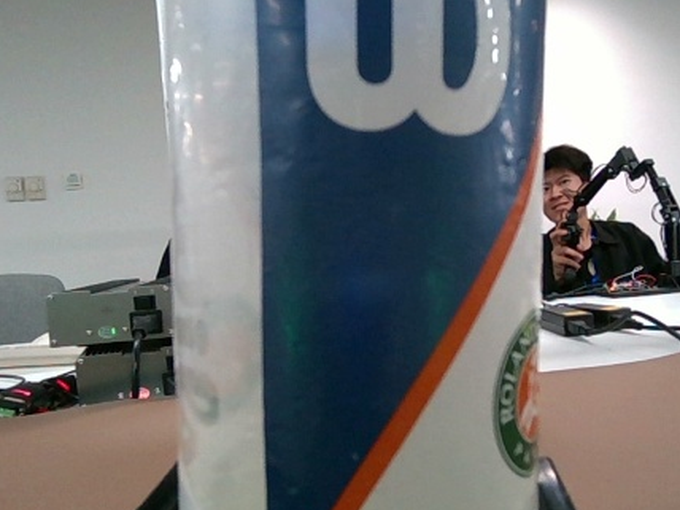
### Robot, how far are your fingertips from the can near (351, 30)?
4.8 in

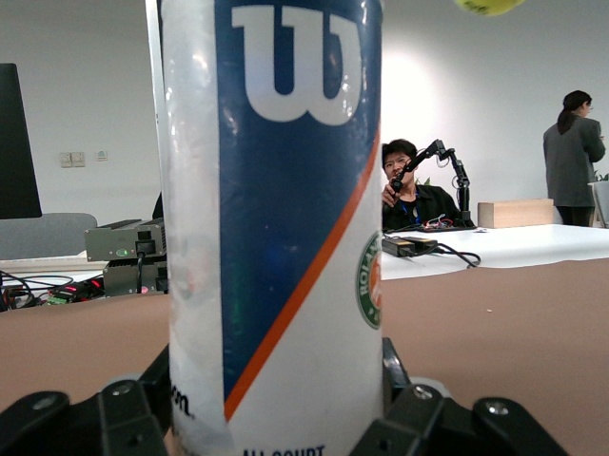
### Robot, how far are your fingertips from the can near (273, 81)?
4.9 in

